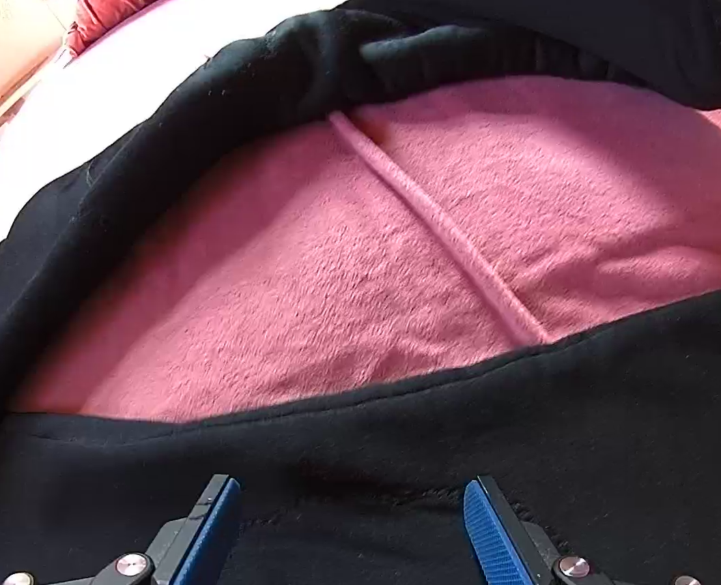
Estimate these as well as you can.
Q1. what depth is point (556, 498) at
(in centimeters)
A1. Roughly 11.5 centimeters from the viewpoint.

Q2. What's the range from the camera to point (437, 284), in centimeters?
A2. I'd estimate 16.7 centimeters.

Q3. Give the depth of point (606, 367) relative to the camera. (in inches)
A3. I'd estimate 5.1 inches.

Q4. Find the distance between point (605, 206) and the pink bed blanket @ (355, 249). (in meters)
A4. roughly 0.119 meters

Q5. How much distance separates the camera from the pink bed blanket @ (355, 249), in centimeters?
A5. About 18.2 centimeters.

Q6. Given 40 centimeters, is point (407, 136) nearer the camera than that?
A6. Yes.

